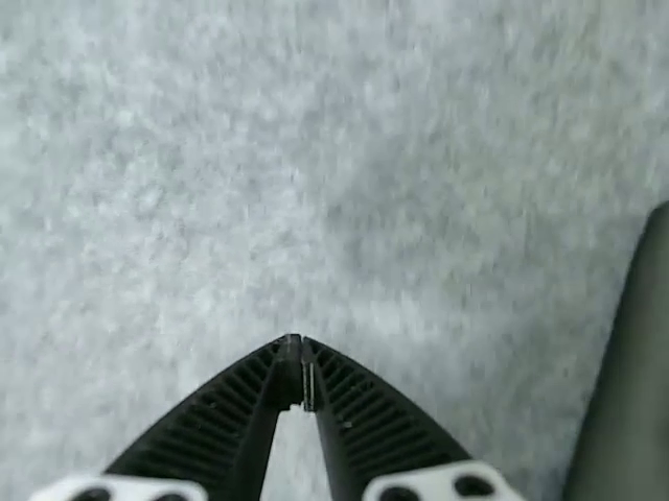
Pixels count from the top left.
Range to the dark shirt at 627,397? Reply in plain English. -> Along the camera's viewing axis, the dark shirt at 627,397 is 156 mm out.
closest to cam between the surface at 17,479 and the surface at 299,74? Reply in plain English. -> Measured from the camera, the closer of the surface at 17,479 and the surface at 299,74 is the surface at 299,74.
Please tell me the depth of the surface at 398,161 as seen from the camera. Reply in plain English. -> In camera coordinates, the surface at 398,161 has a depth of 139 mm.
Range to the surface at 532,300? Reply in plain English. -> In camera coordinates, the surface at 532,300 has a depth of 154 mm.
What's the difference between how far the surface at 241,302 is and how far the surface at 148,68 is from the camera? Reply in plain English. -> With the surface at 148,68 set to zero depth, the surface at 241,302 sits at 23 mm.
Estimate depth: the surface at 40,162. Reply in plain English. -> The surface at 40,162 has a depth from the camera of 139 mm.
